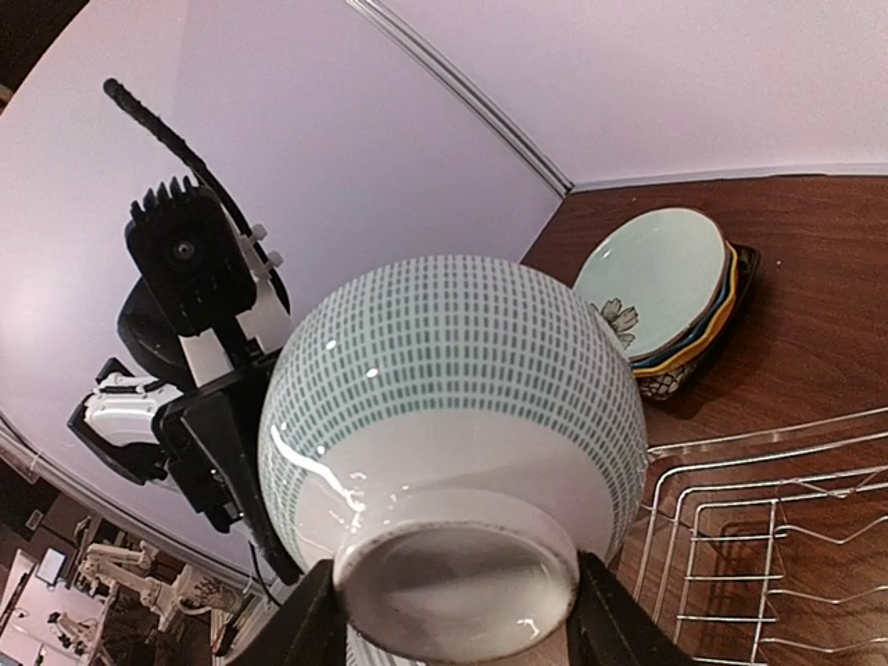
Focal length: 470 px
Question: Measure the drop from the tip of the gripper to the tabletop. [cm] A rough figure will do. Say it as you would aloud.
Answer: Twenty-nine centimetres.

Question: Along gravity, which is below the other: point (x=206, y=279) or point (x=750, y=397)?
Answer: Point (x=750, y=397).

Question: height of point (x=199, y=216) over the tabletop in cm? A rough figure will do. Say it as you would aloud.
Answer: Thirty-nine centimetres.

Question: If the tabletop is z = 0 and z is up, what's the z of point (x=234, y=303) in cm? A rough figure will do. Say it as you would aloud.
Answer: Thirty-six centimetres.

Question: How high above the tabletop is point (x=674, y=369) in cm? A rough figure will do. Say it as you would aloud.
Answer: Three centimetres.

